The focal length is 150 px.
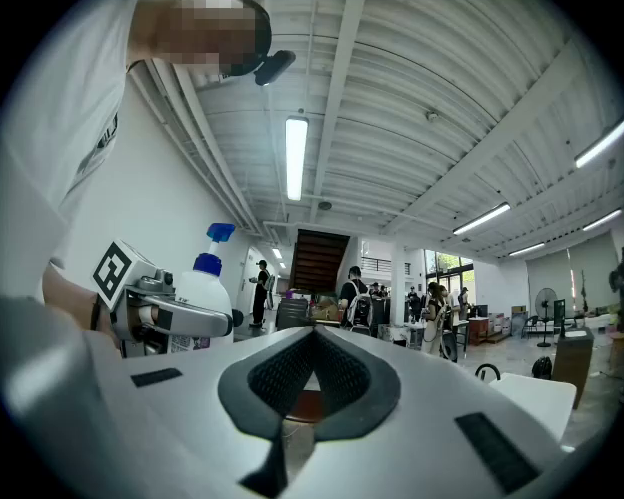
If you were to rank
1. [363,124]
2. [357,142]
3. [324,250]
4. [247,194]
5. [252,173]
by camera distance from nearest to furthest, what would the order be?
[363,124]
[357,142]
[252,173]
[247,194]
[324,250]

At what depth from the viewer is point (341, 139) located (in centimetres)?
148.5

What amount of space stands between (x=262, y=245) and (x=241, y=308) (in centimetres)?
206.6

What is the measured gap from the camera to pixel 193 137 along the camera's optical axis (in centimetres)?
109.8

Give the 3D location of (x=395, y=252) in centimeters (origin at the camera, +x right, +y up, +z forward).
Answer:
(188.9, -6.7, 316.4)

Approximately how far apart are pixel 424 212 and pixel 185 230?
398.3cm

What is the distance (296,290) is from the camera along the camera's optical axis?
3516 mm

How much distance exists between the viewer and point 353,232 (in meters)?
3.189

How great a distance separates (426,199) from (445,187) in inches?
15.32

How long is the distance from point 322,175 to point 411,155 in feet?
3.738

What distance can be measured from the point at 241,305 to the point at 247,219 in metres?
2.493

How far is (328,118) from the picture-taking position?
1.073m

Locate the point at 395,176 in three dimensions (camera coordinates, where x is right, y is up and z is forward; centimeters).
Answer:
(117.3, 103.3, 185.3)

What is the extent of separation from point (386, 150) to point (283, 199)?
1778 millimetres

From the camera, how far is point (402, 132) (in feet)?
4.034

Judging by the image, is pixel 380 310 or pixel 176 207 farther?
pixel 380 310

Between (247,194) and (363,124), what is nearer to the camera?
(363,124)

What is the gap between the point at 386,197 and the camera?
7.654 ft

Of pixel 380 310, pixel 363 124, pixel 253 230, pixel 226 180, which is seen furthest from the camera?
pixel 253 230

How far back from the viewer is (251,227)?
3267 mm

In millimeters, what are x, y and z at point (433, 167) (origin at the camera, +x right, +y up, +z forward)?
(1583, 1079, 1514)

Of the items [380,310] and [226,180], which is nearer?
[226,180]

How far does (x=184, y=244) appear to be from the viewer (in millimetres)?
1723
